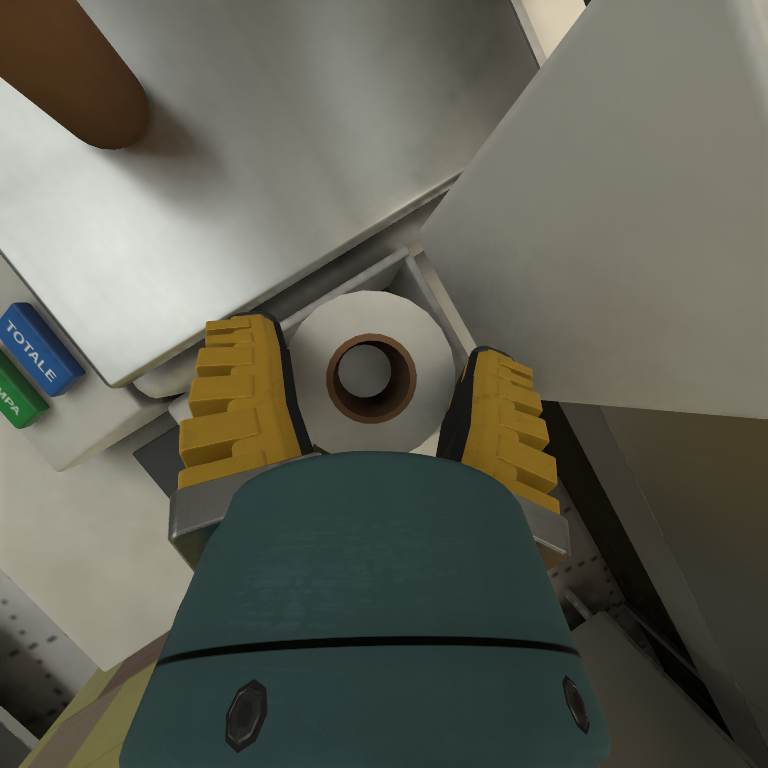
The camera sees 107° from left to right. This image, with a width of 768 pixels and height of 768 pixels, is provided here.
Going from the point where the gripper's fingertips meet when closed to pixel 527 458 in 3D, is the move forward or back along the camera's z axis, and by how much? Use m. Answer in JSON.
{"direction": "back", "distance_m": 0.044}

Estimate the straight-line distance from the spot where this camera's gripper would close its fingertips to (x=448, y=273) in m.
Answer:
0.07

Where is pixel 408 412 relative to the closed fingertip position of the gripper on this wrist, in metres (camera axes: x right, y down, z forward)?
(0.015, 0.018, 0.009)

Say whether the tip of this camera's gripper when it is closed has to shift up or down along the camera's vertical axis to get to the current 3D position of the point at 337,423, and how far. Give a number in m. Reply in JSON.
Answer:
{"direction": "down", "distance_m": 0.023}

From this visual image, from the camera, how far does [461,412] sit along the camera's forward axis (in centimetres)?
8.8

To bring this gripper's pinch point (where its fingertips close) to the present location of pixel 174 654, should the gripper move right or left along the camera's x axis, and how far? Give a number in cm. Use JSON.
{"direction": "left", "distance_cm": 2.2}

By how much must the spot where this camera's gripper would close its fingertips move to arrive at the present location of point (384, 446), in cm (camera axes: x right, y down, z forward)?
(0.4, 3.3, 1.0)

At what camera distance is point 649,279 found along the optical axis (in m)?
0.08

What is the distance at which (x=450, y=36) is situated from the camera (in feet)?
0.48

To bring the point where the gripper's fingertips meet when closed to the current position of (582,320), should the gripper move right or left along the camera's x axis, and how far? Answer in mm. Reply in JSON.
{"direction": "right", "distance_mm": 75}

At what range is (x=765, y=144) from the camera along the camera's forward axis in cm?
5.2

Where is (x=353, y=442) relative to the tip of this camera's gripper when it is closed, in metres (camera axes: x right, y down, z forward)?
(-0.010, 0.031, 0.008)

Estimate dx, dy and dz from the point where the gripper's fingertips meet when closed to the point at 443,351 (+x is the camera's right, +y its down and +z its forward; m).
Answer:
(0.031, -0.009, 0.008)

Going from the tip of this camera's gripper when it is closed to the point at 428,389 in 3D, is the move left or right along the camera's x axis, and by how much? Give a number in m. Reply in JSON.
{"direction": "right", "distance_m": 0.024}

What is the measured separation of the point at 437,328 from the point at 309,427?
0.233 ft

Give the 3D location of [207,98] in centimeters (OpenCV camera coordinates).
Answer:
(-8.6, -13.9, 13.7)

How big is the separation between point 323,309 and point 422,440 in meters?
0.07

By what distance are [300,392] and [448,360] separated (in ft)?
0.22

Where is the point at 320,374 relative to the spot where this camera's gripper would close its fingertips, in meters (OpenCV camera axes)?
(-0.023, 0.001, 0.003)

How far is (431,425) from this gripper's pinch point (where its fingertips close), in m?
0.04
